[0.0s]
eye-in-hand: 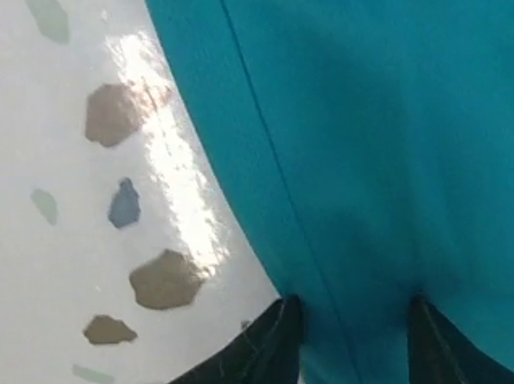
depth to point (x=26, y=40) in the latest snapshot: 14.2 centimetres.
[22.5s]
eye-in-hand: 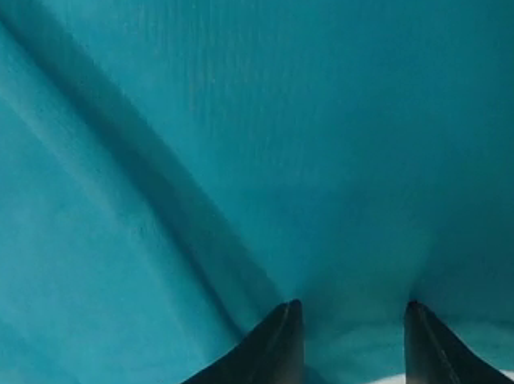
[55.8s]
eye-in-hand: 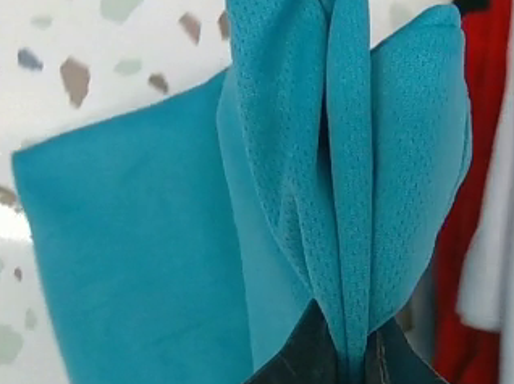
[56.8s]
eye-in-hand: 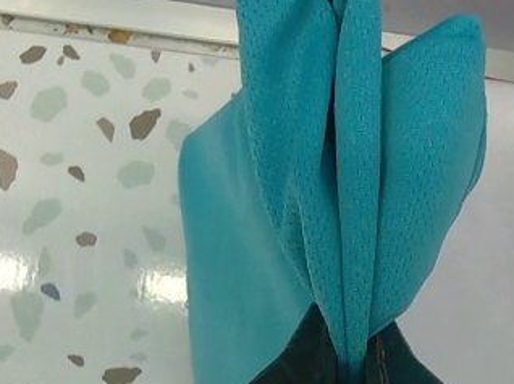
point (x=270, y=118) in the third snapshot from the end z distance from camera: 12.4 centimetres.
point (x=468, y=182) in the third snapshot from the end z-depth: 11.6 centimetres.
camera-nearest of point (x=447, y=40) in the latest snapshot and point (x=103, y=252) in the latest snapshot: Point (x=447, y=40) in the latest snapshot.
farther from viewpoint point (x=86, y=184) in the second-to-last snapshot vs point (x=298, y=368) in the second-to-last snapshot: Point (x=86, y=184) in the second-to-last snapshot.
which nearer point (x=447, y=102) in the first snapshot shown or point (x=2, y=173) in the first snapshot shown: Point (x=447, y=102) in the first snapshot shown.
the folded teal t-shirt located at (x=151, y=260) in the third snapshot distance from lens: 27.5 centimetres.
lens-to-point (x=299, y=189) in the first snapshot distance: 13.9 centimetres.
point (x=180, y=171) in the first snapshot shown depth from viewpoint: 14.5 centimetres.
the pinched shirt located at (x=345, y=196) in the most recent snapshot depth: 11.2 centimetres.
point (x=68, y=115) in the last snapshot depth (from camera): 35.9 centimetres.
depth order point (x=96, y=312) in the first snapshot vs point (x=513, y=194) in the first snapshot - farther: Point (x=96, y=312) in the first snapshot.
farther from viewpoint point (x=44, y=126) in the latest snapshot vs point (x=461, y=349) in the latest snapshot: Point (x=44, y=126) in the latest snapshot.
